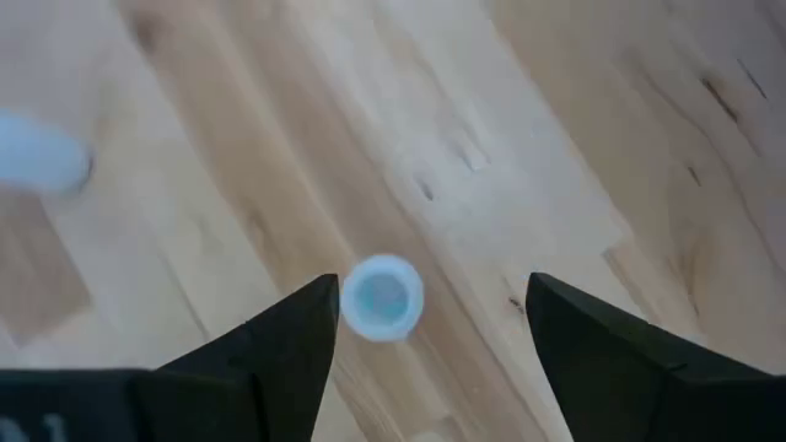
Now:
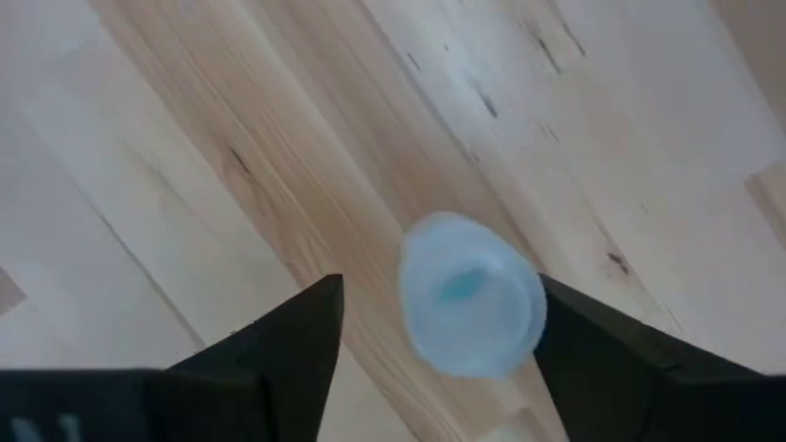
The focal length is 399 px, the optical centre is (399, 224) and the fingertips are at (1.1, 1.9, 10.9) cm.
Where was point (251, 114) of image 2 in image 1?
[269, 189]
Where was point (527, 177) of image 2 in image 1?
[453, 243]
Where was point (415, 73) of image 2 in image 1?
[379, 169]
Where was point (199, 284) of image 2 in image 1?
[220, 303]
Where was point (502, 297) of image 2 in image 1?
[399, 293]
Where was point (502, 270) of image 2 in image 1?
[402, 276]
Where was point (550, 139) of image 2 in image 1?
[469, 217]
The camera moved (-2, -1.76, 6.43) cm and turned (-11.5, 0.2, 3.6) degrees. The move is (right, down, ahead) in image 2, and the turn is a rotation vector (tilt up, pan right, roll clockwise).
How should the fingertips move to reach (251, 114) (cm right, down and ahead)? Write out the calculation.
In image 1: (269, 189)
Lens distortion: small
Corrected for the turn = (269, 189) rotated by (11.5, -0.2, -3.6) degrees = (258, 114)
Parallax in x = 258 - 251 = 7 px, too small to triangulate
Estimated depth: about 14.1 cm
Right of the camera = (x - centre x) * depth / focal length = (251 - 399) * 14.1 / 399 = -5.2 cm
Down from the camera = (y - centre y) * depth / focal length = (114 - 224) * 14.1 / 399 = -3.9 cm
Offset = (right, down, depth) - fingertips = (-5.2, -3.9, 14.1) - (1.1, 1.9, 10.9) = (-6.3, -5.8, 3.2) cm
Between the fingers? no
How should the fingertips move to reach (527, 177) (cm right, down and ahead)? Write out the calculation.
In image 1: (453, 243)
Lens distortion: small
Corrected for the turn = (453, 243) rotated by (11.5, -0.2, -3.6) degrees = (451, 159)
Parallax in x = 451 - 527 = -76 px
Pixels from centre = 451 - 399 = 52 px
Depth = (focal length * move right - pixels from centre * move ahead) / parallax = (399 * (-2) - 52 * 6.43) / (-76) = (-798 - 334.36) / (-76) = -1132.36 / (-76) = 14.9 cm
Right of the camera = (x - centre x) * depth / focal length = (527 - 399) * 14.9 / 399 = 4.8 cm
Down from the camera = (y - centre y) * depth / focal length = (177 - 224) * 14.9 / 399 = -1.8 cm
Offset = (right, down, depth) - fingertips = (4.8, -1.8, 14.9) - (1.1, 1.9, 10.9) = (3.7, -3.7, 4.0) cm
Between the fingers? no
